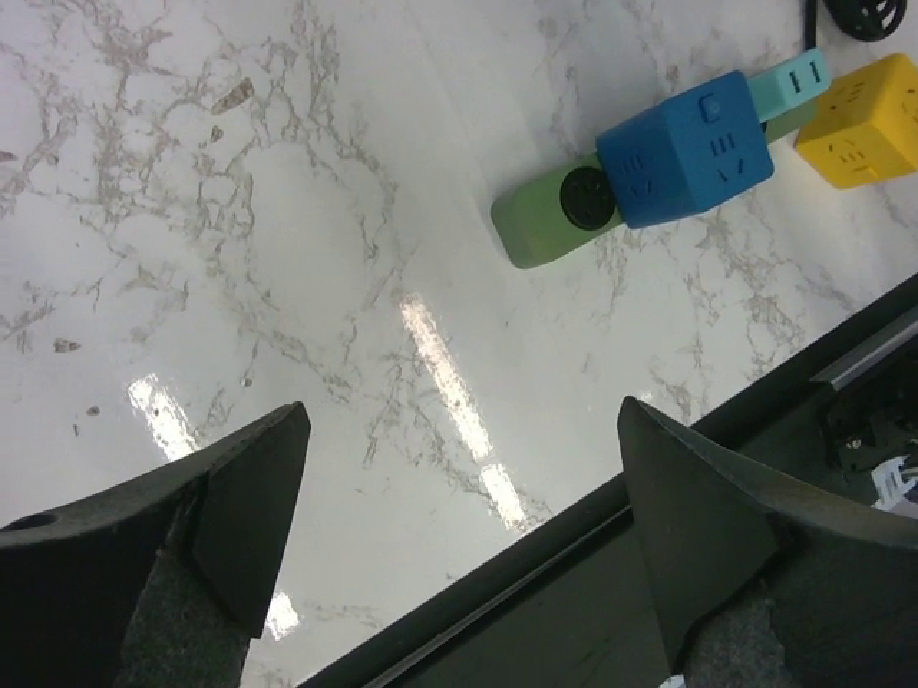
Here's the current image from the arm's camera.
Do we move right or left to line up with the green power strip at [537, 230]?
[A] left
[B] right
[B]
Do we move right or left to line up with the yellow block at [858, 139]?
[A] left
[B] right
[B]
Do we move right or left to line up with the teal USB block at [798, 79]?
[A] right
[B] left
[A]
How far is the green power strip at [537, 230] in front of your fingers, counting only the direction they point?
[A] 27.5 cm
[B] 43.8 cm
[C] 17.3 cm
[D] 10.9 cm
[C]
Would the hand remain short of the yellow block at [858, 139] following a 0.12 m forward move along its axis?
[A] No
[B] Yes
[B]
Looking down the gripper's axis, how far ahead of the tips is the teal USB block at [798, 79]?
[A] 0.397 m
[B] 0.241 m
[B]
